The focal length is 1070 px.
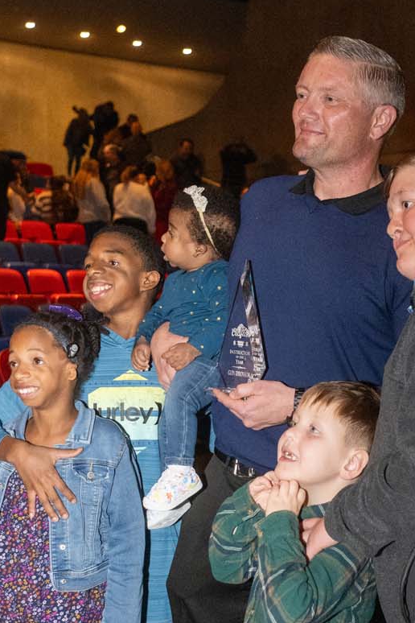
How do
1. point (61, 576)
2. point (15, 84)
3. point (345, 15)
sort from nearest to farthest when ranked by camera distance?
point (61, 576), point (345, 15), point (15, 84)

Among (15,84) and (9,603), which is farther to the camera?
(15,84)

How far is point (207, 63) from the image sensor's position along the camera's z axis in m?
21.5

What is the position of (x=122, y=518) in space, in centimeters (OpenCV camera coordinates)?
(-17, 42, 218)

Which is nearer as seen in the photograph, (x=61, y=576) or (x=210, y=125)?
(x=61, y=576)

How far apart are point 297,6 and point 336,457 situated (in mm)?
14158

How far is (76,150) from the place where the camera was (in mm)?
15706

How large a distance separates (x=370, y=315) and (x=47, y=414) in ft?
2.27

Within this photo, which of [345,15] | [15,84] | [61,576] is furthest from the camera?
[15,84]

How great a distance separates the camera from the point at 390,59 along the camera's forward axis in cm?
201

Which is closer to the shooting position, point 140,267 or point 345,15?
point 140,267

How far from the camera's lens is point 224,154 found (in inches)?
511

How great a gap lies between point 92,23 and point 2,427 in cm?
1740

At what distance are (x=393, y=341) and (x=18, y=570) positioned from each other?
89cm

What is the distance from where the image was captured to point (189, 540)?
219 centimetres

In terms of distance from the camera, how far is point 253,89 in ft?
52.6

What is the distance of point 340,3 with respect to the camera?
14.5 meters

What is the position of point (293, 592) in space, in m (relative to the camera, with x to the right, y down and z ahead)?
(0.13, 0.43, 1.59)

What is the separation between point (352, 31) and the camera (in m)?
14.2

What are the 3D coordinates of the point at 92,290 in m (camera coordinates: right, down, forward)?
(-0.25, -0.04, 2.44)

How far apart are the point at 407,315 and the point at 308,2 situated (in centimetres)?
1368

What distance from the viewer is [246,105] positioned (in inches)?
635

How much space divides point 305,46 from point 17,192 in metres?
4.64
